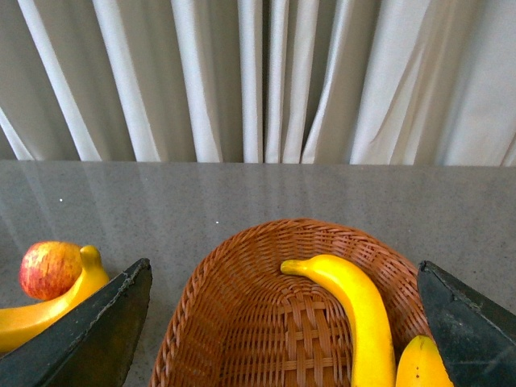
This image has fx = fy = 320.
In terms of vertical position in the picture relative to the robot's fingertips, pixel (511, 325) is further down.
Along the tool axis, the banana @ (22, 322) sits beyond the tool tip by 13.3 centimetres.
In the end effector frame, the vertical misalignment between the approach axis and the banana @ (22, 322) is 19.5 centimetres down.
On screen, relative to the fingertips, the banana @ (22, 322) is lower.
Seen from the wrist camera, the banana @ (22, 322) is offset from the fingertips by 24.1 centimetres to the left.
